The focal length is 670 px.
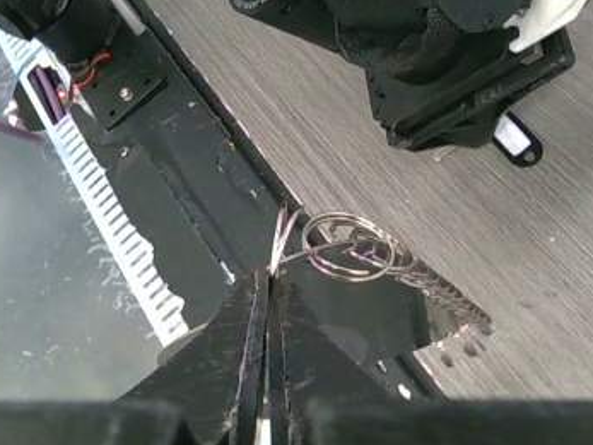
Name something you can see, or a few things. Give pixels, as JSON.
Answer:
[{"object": "keyring", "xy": [354, 254]}]

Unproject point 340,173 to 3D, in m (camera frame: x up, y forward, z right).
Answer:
(0.034, 0.468, 0.031)

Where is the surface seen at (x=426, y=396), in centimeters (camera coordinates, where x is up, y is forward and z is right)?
(-10.3, 40.0, 7.7)

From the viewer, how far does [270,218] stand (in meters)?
0.477

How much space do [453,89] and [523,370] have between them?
0.172m

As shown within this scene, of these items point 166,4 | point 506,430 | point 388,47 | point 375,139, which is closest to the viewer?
point 506,430

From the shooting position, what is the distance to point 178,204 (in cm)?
50.9

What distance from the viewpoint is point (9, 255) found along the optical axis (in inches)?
22.05

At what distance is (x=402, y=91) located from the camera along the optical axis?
13.15 inches

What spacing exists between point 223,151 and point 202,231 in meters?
0.065

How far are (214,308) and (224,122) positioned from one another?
150mm

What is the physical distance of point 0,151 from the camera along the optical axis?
609mm

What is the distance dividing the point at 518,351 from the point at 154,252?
0.267 metres

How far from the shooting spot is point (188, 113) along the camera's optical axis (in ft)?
1.765

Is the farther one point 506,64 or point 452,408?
point 506,64

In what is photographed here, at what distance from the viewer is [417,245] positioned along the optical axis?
0.430 m

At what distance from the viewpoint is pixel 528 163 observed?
0.417m

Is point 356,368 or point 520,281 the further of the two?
point 520,281
